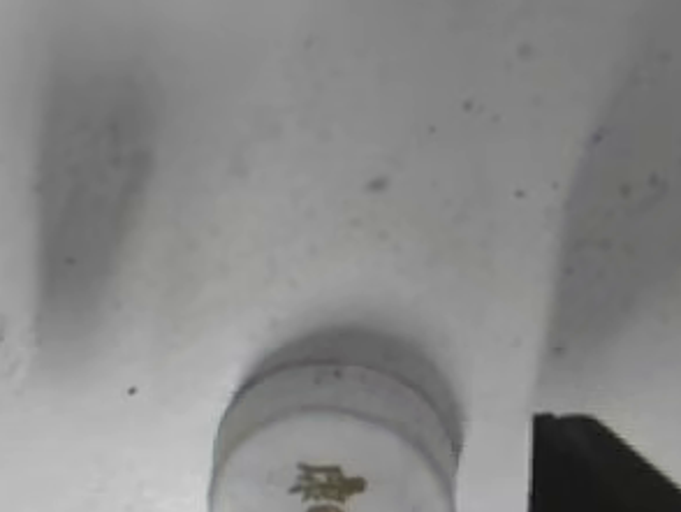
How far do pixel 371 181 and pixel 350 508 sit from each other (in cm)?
3.7

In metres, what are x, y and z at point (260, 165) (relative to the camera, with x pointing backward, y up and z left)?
(-0.127, 0.010, 0.009)

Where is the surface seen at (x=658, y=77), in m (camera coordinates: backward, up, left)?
(-0.120, 0.018, -0.033)

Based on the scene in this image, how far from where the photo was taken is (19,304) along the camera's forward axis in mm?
136

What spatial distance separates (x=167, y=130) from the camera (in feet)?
0.41

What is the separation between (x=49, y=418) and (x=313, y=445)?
0.04m

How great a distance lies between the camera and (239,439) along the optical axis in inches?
5.16

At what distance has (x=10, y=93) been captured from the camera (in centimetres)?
12.6

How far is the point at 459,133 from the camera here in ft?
0.41

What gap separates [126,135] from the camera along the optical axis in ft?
0.42

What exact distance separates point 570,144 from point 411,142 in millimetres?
17

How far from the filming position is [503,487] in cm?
14.0

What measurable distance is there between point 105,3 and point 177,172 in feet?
0.07

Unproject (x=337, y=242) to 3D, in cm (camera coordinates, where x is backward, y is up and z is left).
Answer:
(-13.0, 0.2, 0.0)

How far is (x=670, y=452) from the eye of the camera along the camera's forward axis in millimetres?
136

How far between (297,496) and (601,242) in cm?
4.4

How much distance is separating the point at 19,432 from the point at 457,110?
0.07m

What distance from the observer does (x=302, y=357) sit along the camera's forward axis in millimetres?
136
